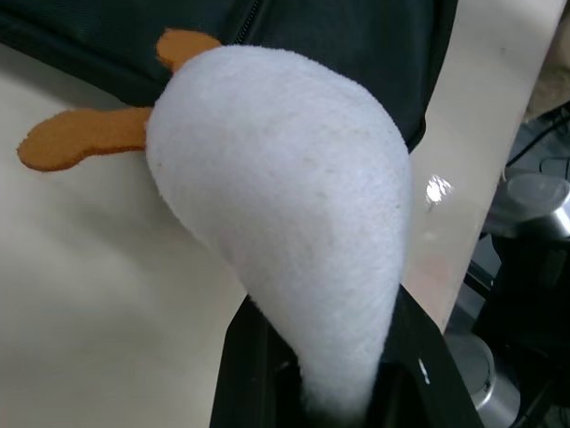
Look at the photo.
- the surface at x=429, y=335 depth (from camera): 6.2 centimetres.
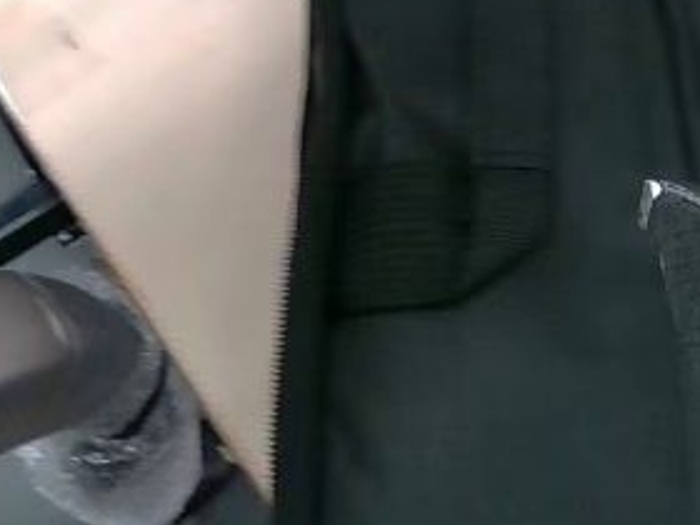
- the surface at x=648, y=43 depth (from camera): 29.2 centimetres.
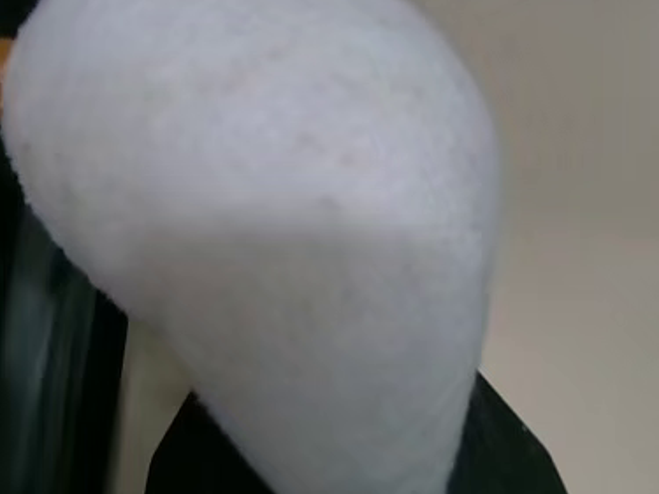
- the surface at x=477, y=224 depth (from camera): 6.0 centimetres.
